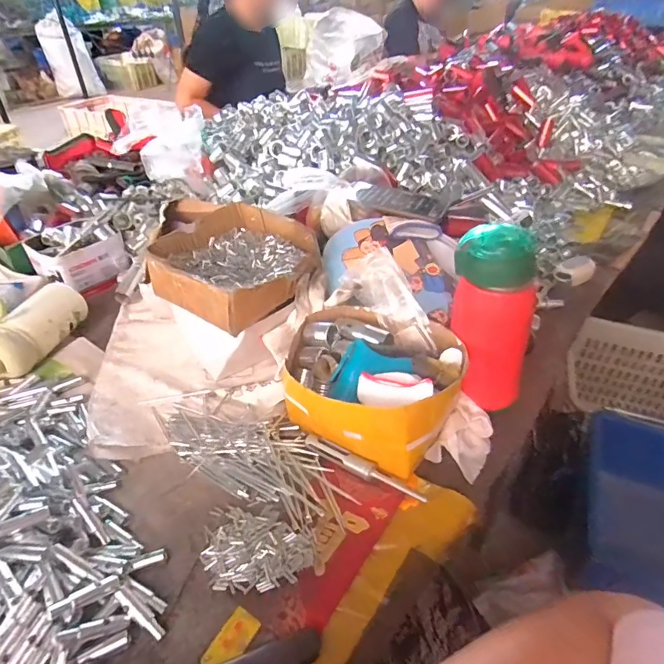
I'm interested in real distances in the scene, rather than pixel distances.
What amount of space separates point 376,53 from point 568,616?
253.0cm

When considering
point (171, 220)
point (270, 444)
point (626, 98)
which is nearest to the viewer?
point (270, 444)

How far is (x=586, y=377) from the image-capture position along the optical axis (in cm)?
123.0

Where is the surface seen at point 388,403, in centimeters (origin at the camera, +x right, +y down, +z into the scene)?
(5.2, 6.6, 41.4)

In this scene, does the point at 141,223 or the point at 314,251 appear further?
the point at 141,223

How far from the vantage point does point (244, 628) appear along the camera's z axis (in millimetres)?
345

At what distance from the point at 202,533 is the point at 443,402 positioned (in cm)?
25.4

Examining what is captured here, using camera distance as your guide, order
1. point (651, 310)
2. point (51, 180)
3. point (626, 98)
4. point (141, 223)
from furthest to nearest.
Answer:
1. point (626, 98)
2. point (651, 310)
3. point (51, 180)
4. point (141, 223)

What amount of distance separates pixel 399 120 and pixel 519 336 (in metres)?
0.57

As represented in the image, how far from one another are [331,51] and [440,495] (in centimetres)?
232.0

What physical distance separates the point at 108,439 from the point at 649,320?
1344 millimetres

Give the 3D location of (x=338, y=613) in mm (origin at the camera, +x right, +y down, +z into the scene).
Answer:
(5, 222, 350)

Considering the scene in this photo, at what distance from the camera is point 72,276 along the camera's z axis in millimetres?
690

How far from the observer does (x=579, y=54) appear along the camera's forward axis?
1.59 m

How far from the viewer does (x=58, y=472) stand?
1.395 ft

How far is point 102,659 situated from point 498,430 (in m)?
0.77

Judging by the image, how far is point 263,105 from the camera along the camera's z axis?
932mm

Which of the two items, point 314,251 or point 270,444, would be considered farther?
point 314,251

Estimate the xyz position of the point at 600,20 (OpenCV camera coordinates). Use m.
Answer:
(1.270, -1.472, 2.108)

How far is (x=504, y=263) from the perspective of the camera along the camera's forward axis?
1.336 feet

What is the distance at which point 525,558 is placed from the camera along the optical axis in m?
0.88

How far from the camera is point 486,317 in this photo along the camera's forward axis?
44.7cm
